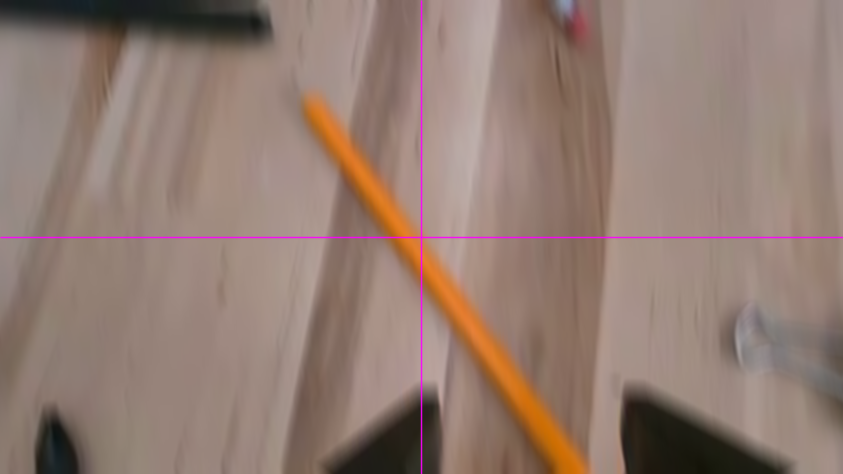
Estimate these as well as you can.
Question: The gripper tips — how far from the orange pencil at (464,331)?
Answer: About 6.8 centimeters.

